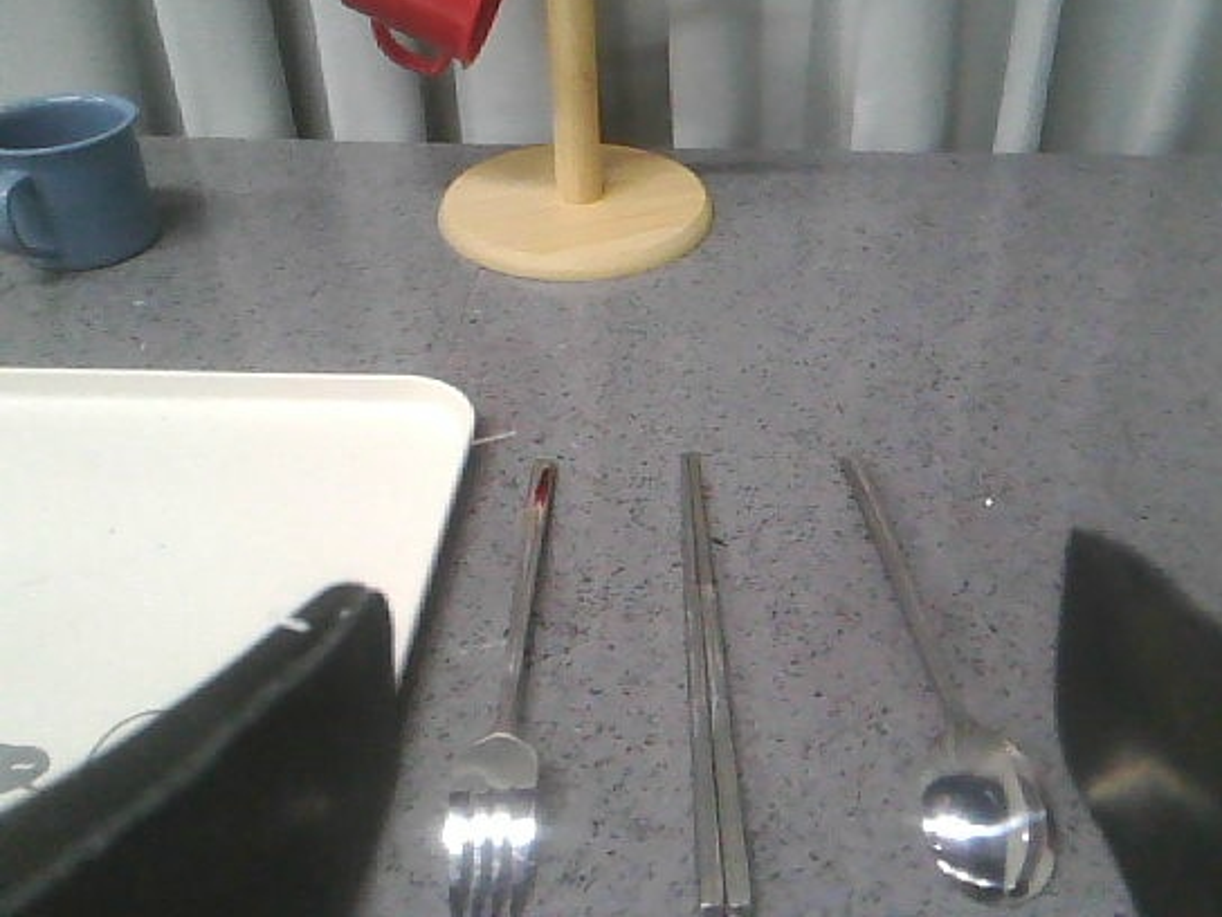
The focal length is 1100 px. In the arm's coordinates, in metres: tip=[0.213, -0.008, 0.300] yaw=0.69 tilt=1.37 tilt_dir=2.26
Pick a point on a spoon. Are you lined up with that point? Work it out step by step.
Spoon: at (985, 821)
Going straight down, the gripper lands: below the image
Gap right in the image ≈ 0.067 m
Gap up in the image ≈ 0.114 m
Image right, in the arm's axes = (cos(yaw), sin(yaw)) = (cos(0.69), sin(0.69)) = (0.771, 0.637)
Image up, in the arm's axes = (-sin(yaw), cos(yaw)) = (-0.637, 0.771)
Move = gap right × image right + gap up × image up = 0.067 × (0.771, 0.637) + 0.114 × (-0.637, 0.771) = (-0.021, 0.131) m
Goal = tip + move = (0.213, -0.008) + (-0.021, 0.131) = (0.192, 0.123) m
Length of the move = √((-0.021)² + 0.131²) = 0.133 m
Lined up (within 0.02 m)? 0.133 ≥ 0.02, so no
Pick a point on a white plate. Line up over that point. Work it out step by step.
White plate: at (176, 506)
Going straight down, the gripper lands: below the image
Gap right in the image ≈ -0.208 m
Gap up in the image ≈ 0.238 m
Image right, in the arm's axes = (cos(yaw), sin(yaw)) = (cos(0.69), sin(0.69)) = (0.771, 0.637)
Image up, in the arm's axes = (-sin(yaw), cos(yaw)) = (-0.637, 0.771)
Move = gap right × image right + gap up × image up = -0.208 × (0.771, 0.637) + 0.238 × (-0.637, 0.771) = (-0.312, 0.051) m
Goal = tip + move = (0.213, -0.008) + (-0.312, 0.051) = (-0.099, 0.043) m
Length of the move = √((-0.312)² + 0.051²) = 0.316 m
Lined up already (within 0.02 m)? 0.316 ≥ 0.02, so no
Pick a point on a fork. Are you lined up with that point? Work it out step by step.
Fork: at (490, 825)
Going straight down, the gripper lands: below the image
Gap right in the image ≈ -0.071 m
Gap up in the image ≈ 0.106 m
Image right, in the arm's axes = (cos(yaw), sin(yaw)) = (cos(0.69), sin(0.69)) = (0.771, 0.637)
Image up, in the arm's axes = (-sin(yaw), cos(yaw)) = (-0.637, 0.771)
Move = gap right × image right + gap up × image up = -0.071 × (0.771, 0.637) + 0.106 × (-0.637, 0.771) = (-0.122, 0.036) m
Goal = tip + move = (0.213, -0.008) + (-0.122, 0.036) = (0.091, 0.028) m
Length of the move = √((-0.122)² + 0.036²) = 0.127 m
Lined up (within 0.02 m)? 0.127 ≥ 0.02, so no
